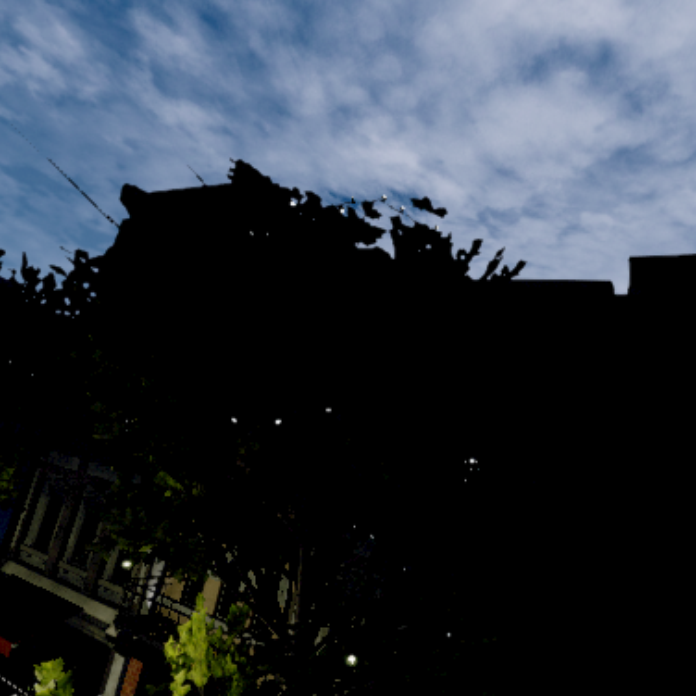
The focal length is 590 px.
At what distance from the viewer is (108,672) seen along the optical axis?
13.4m

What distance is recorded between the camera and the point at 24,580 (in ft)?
50.5

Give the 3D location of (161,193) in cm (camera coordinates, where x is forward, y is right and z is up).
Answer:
(1709, -524, 455)

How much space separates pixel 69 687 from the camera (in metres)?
6.34

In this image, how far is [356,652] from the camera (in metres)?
5.08

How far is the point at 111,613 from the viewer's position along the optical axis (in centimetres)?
1366

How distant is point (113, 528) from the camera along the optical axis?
5.77 m

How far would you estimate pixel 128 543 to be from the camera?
761 cm

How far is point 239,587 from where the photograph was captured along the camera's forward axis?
501 inches

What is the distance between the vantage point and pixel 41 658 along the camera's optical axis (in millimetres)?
15545
